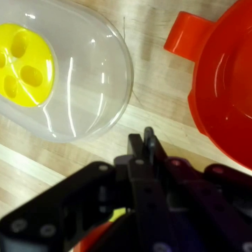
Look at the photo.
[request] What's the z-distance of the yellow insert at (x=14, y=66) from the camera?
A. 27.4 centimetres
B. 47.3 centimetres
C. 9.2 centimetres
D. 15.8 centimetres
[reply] A.
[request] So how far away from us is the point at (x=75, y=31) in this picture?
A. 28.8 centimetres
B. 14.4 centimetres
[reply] A.
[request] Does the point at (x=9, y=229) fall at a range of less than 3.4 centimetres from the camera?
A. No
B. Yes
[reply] A.
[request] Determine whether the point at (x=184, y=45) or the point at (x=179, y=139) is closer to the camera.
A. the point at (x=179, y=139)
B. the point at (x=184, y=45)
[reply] B.
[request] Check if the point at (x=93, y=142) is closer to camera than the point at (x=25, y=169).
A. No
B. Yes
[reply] B.
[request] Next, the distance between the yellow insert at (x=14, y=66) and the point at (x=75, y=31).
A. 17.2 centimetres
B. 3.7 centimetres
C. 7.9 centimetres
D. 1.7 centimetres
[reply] C.
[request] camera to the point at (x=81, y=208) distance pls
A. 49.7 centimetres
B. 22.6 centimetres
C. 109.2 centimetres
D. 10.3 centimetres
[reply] D.
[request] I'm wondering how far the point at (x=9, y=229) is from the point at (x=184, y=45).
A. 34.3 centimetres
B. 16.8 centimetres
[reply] B.
